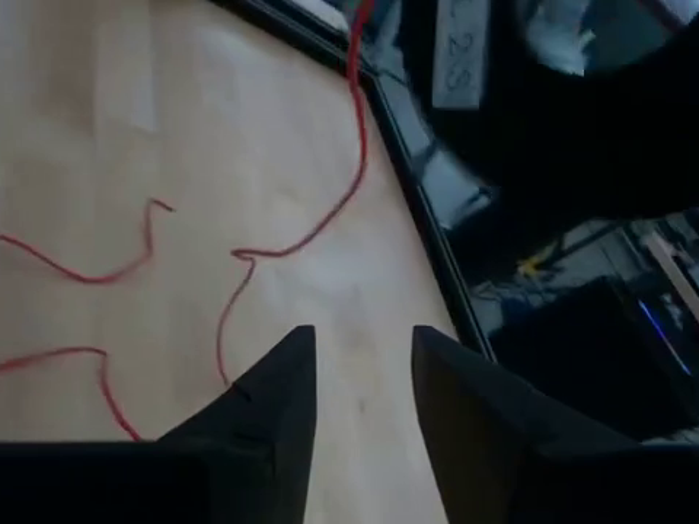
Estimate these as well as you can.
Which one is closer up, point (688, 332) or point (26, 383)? point (26, 383)
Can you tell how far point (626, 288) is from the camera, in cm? ~202.5 cm
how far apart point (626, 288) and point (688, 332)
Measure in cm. ~33.9 cm
